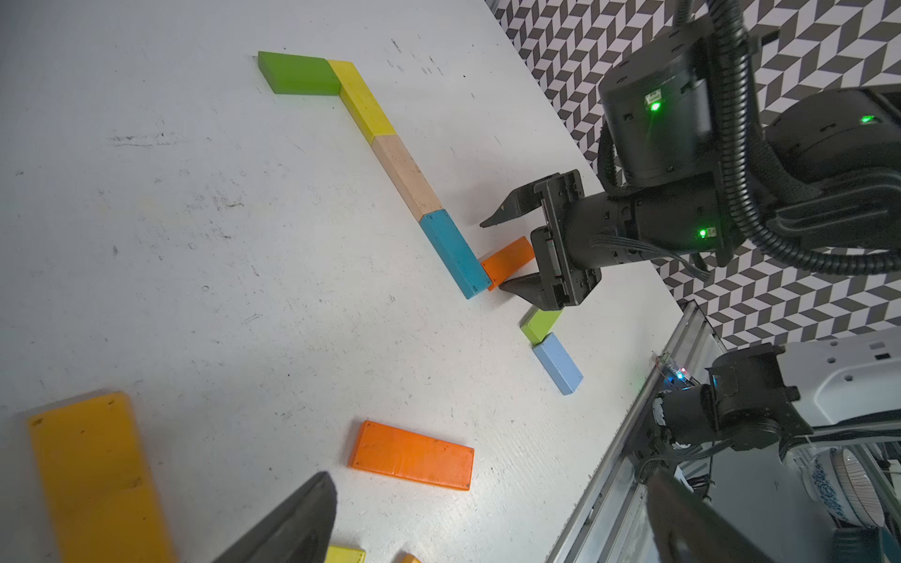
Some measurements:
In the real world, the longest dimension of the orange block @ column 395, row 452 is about 90 millimetres.
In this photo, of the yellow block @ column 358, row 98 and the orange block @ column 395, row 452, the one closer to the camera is the orange block.
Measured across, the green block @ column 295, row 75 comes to 37 millimetres.
